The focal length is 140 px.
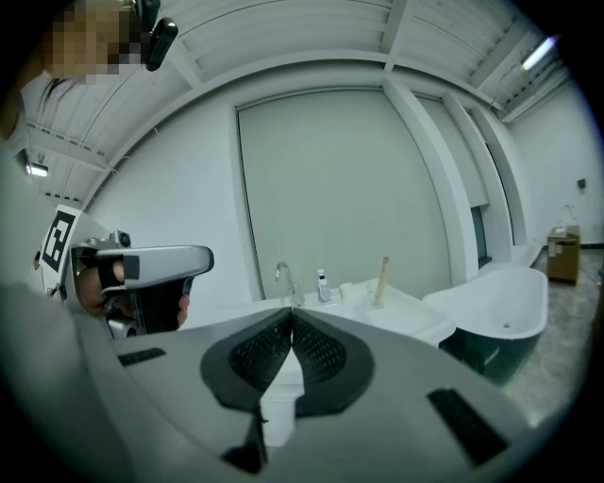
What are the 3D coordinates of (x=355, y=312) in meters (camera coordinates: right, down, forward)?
(0.224, 0.298, 0.529)

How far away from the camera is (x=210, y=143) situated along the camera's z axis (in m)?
0.817

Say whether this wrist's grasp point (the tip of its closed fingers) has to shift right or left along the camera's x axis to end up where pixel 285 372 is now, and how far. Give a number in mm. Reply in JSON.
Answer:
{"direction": "left", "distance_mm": 35}

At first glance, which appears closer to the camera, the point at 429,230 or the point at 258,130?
the point at 429,230

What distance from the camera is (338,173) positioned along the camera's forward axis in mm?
916

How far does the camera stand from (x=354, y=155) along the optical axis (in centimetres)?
91.7

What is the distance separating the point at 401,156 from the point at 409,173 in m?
0.153

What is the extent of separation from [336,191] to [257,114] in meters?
0.993

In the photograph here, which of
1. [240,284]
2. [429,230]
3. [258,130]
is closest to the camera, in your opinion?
[240,284]

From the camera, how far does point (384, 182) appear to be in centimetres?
89.4

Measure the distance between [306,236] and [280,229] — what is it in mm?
171

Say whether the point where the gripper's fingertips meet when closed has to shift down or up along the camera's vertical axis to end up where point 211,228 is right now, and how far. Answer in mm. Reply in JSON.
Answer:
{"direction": "up", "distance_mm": 123}

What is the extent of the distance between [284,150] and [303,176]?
0.875 feet

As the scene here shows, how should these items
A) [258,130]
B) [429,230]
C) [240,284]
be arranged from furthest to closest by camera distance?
[258,130] > [429,230] > [240,284]

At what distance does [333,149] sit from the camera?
927 millimetres

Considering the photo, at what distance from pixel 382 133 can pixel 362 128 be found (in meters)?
0.172

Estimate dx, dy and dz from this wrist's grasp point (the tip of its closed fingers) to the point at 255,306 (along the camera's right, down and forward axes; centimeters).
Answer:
(-24.1, 30.8, 61.7)

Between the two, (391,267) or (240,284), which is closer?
(240,284)

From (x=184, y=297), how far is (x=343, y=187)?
98.5cm

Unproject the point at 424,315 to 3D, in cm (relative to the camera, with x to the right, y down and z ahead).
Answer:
(41.7, 25.5, 35.9)

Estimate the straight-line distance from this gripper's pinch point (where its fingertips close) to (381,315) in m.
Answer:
0.517

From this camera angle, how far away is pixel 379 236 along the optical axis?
0.879m

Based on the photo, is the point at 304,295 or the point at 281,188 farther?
the point at 281,188

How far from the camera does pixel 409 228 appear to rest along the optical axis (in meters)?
0.867

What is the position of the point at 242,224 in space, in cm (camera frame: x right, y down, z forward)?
(-35.8, -9.3, 83.4)

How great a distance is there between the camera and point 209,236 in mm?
787

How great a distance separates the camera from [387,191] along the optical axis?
2.918ft
